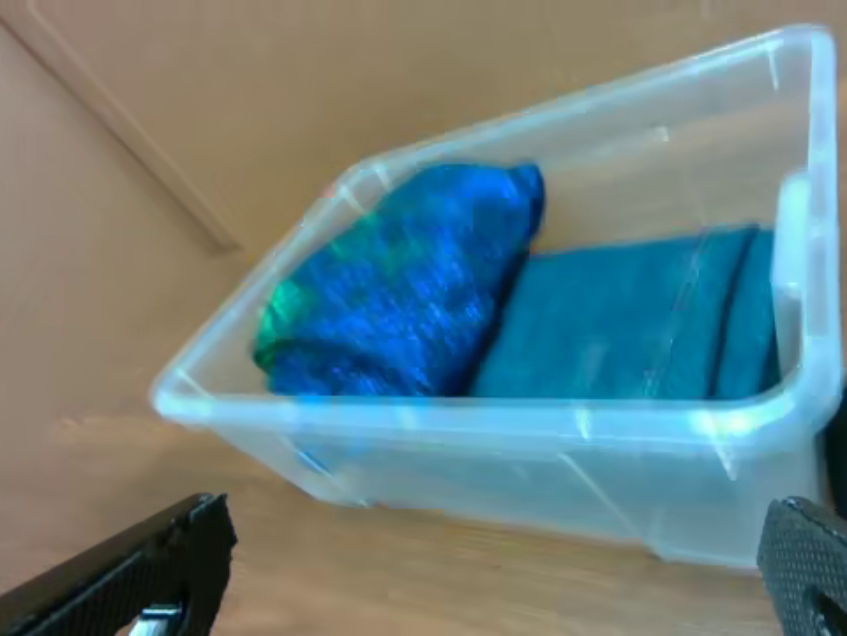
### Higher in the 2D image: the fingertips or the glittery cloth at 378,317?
In the 2D image, the glittery cloth at 378,317 appears higher than the fingertips.

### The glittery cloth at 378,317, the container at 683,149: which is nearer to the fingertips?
The answer is the glittery cloth.

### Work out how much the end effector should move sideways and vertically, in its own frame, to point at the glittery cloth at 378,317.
Shift 0.074 m to the left and 0.075 m down.

